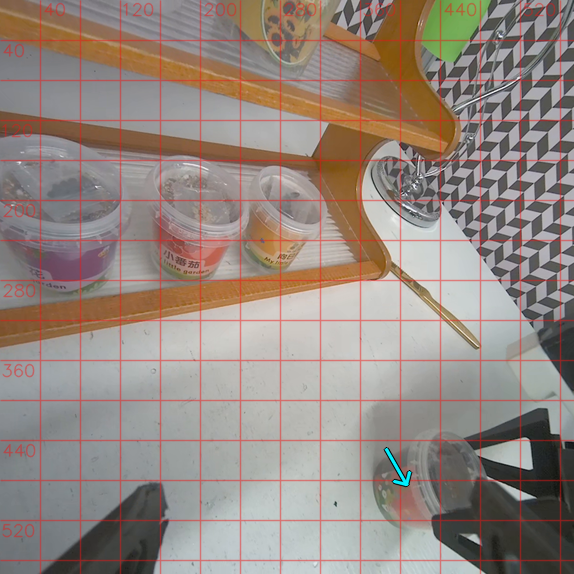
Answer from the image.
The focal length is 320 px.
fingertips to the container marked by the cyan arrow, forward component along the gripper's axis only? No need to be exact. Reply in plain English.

10 cm in the pointing direction.

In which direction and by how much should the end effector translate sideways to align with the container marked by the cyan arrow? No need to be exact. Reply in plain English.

That's 8 cm right.

